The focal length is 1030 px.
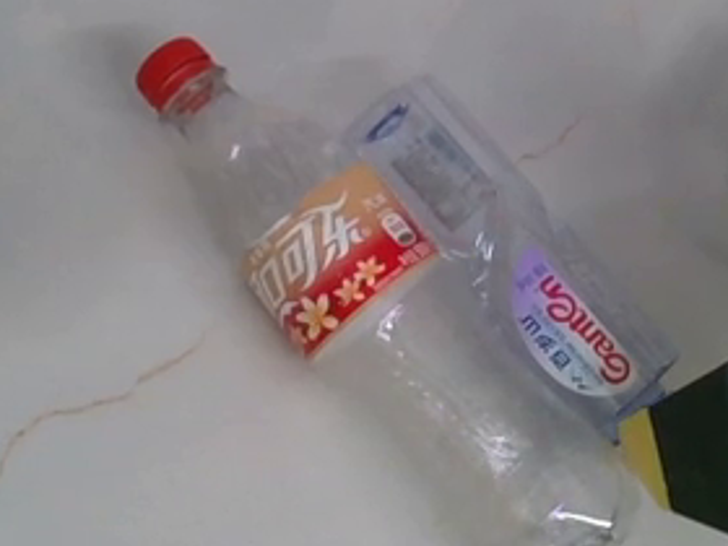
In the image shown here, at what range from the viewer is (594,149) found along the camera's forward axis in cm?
49.8

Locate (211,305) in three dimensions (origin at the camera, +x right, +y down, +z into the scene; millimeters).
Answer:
(-58, 12, 395)

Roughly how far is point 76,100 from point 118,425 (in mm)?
137

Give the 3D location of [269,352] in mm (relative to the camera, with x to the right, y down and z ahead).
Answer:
(-36, 30, 394)

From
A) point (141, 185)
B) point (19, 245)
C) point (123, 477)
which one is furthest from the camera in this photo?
point (141, 185)

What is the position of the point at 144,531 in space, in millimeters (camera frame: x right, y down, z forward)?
(-73, 86, 350)

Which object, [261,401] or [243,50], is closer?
[261,401]

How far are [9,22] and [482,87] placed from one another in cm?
21.8

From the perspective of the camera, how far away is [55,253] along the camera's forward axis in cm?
38.3

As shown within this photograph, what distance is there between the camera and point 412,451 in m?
0.385

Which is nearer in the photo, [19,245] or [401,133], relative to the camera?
[19,245]

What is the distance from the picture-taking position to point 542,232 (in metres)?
0.400

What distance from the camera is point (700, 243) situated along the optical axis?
49.3cm

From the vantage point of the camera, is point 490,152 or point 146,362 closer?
point 146,362

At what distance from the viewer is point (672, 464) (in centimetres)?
35.3

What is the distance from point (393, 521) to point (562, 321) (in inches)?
3.80

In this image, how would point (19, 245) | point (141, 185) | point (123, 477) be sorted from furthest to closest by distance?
point (141, 185) → point (19, 245) → point (123, 477)

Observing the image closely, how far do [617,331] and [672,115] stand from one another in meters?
0.189

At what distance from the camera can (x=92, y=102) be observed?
41.7 cm

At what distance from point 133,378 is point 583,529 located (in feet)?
0.542

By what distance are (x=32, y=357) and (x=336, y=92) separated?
0.592 feet

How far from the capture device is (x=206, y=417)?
375mm

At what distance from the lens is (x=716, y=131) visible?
0.534 meters
